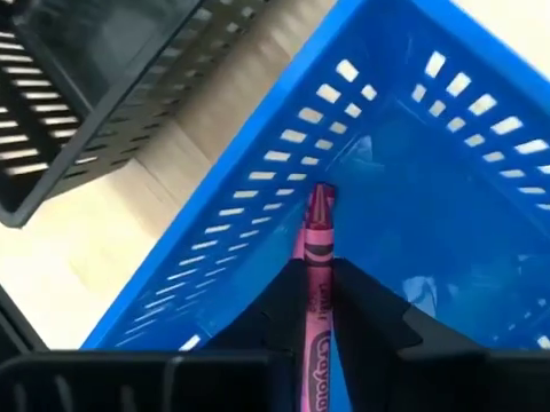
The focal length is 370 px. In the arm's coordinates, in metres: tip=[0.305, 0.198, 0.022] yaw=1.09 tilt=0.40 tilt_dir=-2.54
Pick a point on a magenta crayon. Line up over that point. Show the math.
Magenta crayon: pixel (317, 227)
Where the gripper would land: (341, 246)
Error right in the image ≈ 0.000 m
Error up in the image ≈ 0.015 m
Image right, in the arm's axes = (cos(yaw), sin(yaw)) = (cos(1.09), sin(1.09)) = (0.462, 0.887)
Image up, in the arm's axes = (-sin(yaw), cos(yaw)) = (-0.887, 0.462)
Move = error right × image right + error up × image up = 0.000 × (0.462, 0.887) + 0.015 × (-0.887, 0.462) = (-0.013, 0.007) m
Target = tip + move = (0.305, 0.198) + (-0.013, 0.007) = (0.292, 0.205) m
Distance to move = √((-0.013)² + 0.007²) = 0.015 m
Already lined up (within 0.02 m)? 0.015 < 0.02, so yes
